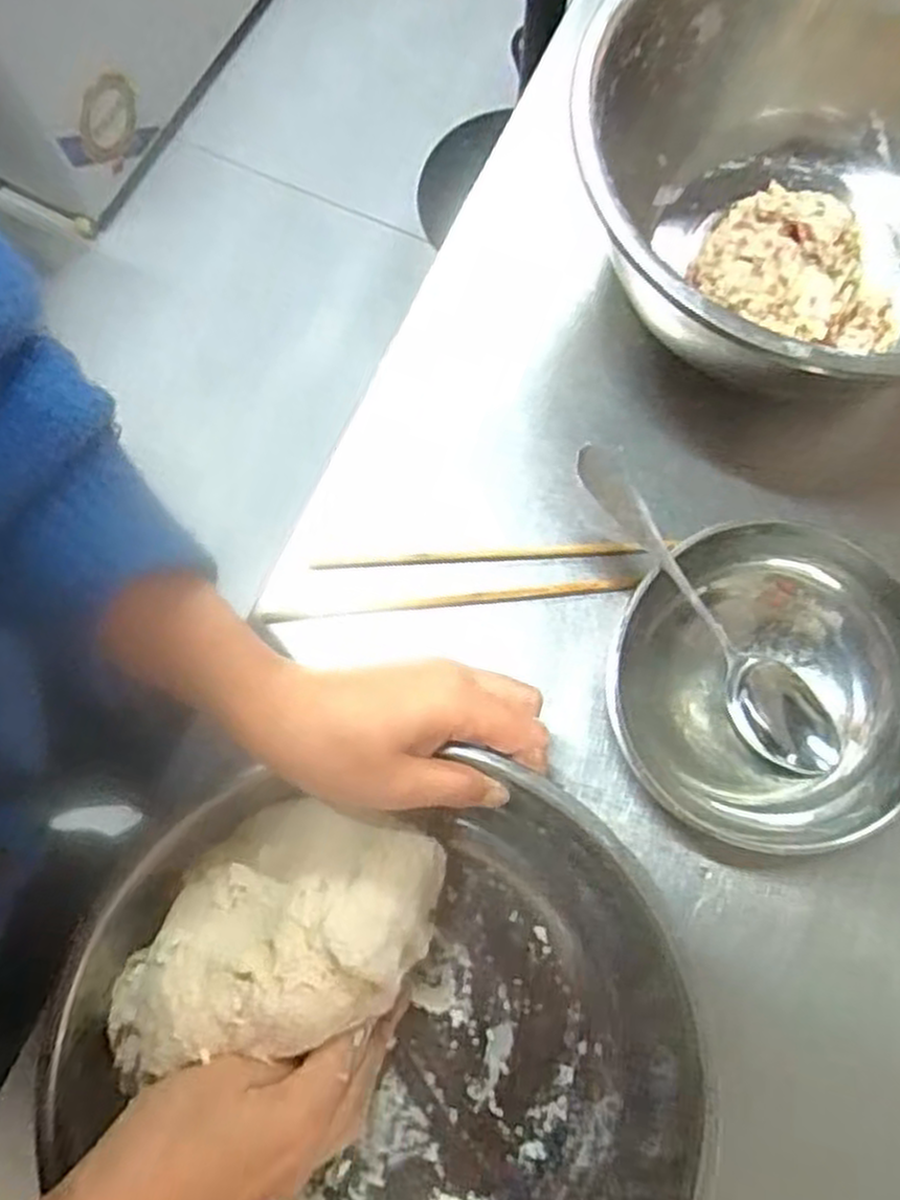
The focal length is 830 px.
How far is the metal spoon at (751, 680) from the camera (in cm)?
40.6
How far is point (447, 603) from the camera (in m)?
0.46
